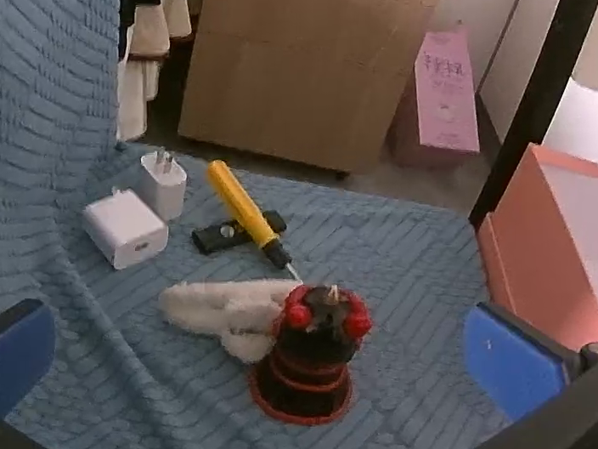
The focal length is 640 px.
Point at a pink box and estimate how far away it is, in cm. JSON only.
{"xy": [434, 129], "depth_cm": 135.4}
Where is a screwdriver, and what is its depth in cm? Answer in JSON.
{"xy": [241, 206], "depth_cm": 53.3}
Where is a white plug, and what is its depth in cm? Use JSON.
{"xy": [160, 183], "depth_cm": 51.8}
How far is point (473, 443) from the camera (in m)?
0.403
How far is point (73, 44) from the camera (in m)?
0.448
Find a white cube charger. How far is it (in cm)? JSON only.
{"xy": [123, 225], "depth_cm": 48.8}
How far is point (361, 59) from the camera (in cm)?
114.0
